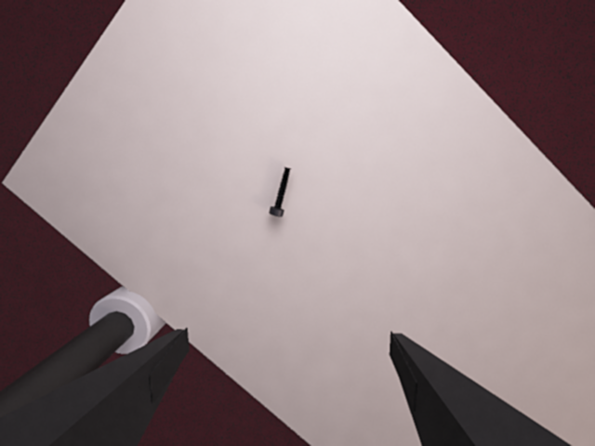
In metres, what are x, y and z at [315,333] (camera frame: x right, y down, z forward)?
(0.026, 0.157, 0.418)

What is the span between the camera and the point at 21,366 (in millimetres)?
1572

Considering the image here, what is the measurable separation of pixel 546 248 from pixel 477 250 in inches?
3.32

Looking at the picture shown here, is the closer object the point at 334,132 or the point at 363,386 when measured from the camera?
the point at 334,132

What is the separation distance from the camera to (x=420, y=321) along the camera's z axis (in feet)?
1.326

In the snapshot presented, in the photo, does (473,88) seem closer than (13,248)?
Yes

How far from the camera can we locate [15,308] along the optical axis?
59.26 inches

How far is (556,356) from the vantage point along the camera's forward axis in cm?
40.1

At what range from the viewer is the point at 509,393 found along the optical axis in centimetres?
41.6

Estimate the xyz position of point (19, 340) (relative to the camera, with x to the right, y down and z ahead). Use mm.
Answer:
(-1459, 618, 1541)

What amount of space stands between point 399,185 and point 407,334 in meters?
0.209

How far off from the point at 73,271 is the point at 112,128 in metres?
1.415

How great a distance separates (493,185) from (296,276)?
0.276m

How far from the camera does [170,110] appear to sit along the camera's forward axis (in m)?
0.372

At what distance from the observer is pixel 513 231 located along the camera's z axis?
373 mm

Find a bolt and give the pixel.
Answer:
(281,194)

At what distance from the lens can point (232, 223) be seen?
39.5 cm
